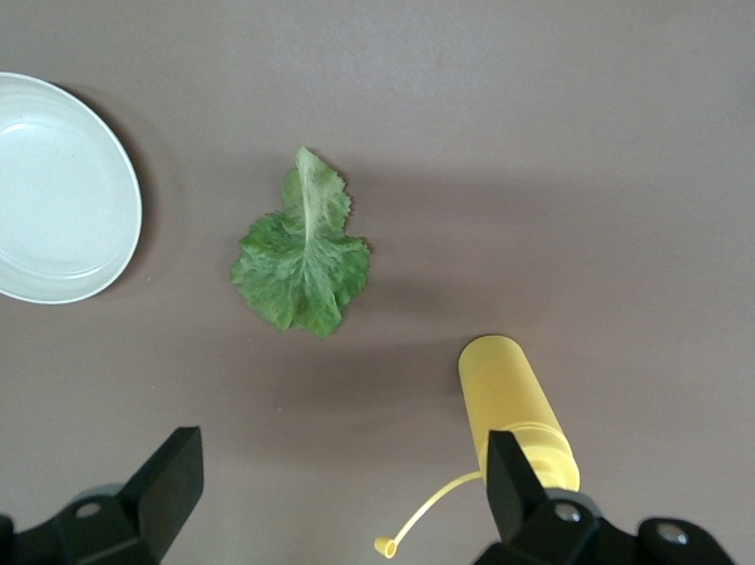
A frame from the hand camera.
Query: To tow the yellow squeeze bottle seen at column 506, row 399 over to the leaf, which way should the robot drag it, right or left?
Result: Left.
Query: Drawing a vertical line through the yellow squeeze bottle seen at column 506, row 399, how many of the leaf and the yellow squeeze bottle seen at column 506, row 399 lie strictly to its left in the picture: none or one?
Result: One.
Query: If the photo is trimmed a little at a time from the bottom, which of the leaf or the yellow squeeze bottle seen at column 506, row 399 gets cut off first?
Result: The yellow squeeze bottle.
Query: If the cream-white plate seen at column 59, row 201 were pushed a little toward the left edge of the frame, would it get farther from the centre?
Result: Yes.
